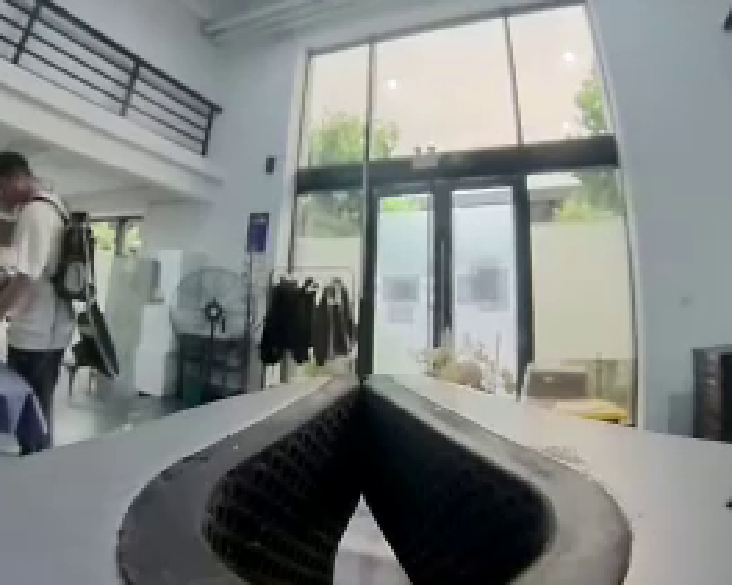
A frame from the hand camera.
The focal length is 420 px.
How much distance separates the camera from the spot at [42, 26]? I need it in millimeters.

2642 mm

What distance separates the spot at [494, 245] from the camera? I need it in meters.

3.886 m

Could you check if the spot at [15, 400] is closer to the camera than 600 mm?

no

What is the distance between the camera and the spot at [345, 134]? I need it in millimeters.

4448 mm

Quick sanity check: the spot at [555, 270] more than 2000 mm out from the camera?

yes

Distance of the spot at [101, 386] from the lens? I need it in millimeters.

4658 mm

